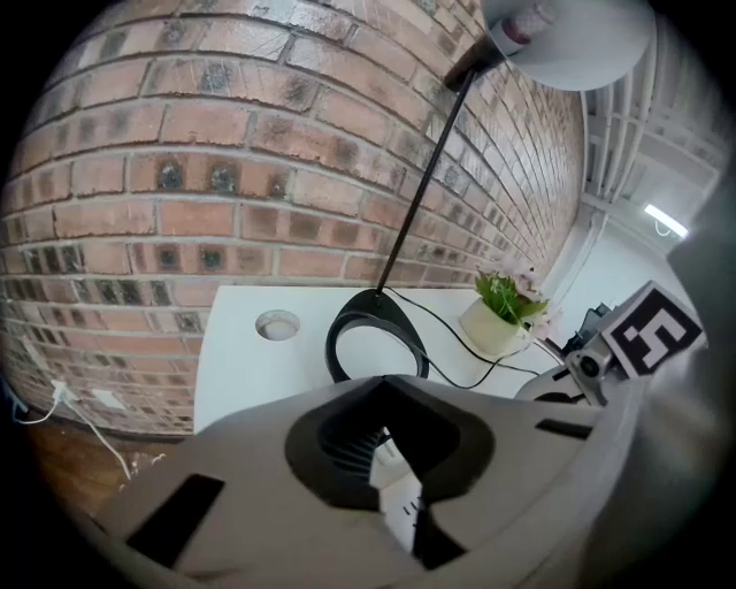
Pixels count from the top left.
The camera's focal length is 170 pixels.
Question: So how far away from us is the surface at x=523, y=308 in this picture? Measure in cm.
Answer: 26.6

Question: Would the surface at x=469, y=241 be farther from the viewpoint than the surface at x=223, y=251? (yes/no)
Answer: yes

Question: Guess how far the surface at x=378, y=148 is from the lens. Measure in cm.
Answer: 22.5

